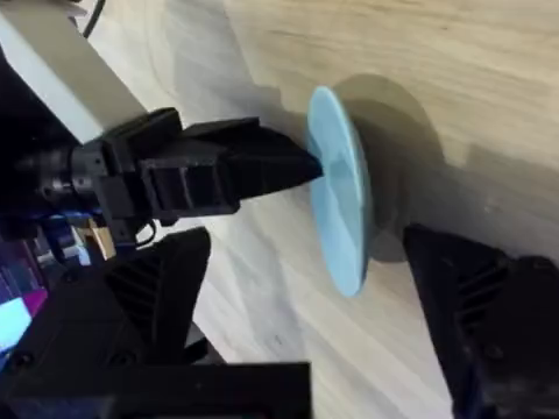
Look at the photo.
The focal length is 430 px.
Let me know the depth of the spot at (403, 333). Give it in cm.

approx. 27.2 cm

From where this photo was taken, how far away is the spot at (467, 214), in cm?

approx. 20.4 cm

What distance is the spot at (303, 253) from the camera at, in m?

approx. 0.338 m

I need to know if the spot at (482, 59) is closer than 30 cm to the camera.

yes

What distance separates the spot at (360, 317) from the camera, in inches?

approx. 12.0 in

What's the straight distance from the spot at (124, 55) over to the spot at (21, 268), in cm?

approx. 147.7 cm

